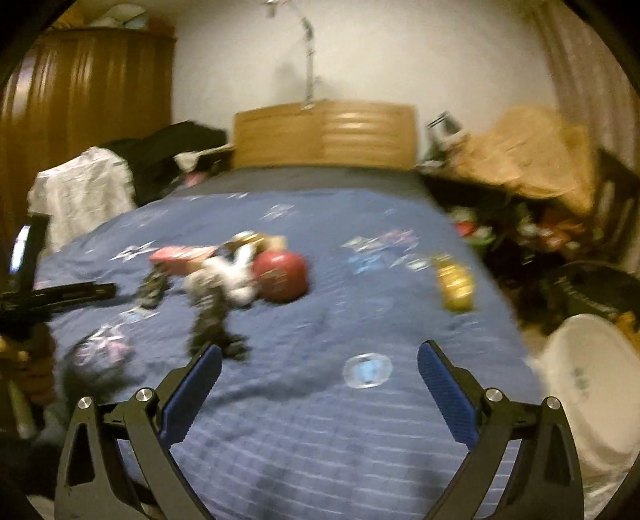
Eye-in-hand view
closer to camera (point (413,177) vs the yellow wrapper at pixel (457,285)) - the yellow wrapper at pixel (457,285)
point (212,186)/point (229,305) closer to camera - point (229,305)
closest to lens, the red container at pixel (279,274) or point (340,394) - point (340,394)
